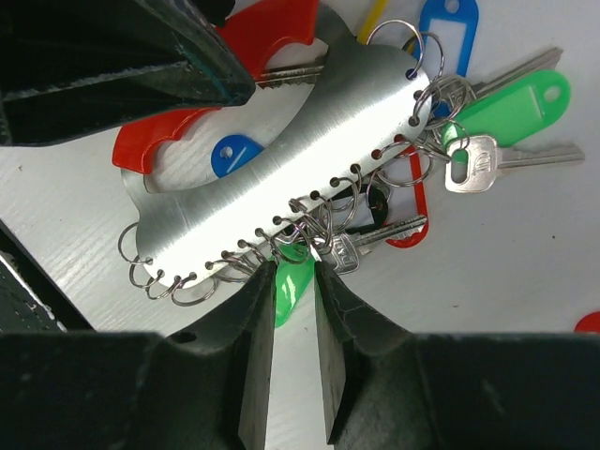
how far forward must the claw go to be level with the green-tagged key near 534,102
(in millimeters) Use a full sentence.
The green-tagged key near 534,102 lies ahead of the gripper tips, along the gripper axis, by 43 mm.
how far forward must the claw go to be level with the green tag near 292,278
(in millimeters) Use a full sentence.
The green tag near 292,278 lies ahead of the gripper tips, along the gripper axis, by 10 mm.
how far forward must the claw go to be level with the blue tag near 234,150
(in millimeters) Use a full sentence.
The blue tag near 234,150 lies ahead of the gripper tips, along the gripper axis, by 49 mm.
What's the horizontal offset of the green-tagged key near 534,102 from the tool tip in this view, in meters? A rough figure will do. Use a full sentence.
Relative to the jaws, the side-to-side position of the green-tagged key near 534,102 is 0.09 m right.
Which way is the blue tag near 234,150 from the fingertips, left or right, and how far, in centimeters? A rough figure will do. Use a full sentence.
The left-right offset of the blue tag near 234,150 with respect to the end effector is 3 cm left.
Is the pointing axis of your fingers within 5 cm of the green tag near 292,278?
yes
